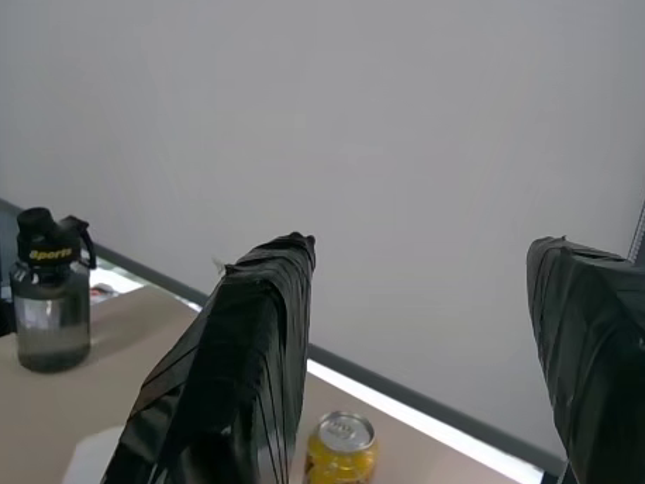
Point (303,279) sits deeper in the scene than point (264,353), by 2.9 cm.
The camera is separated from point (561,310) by 8.2 cm.
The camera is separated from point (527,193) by 61.2 cm.
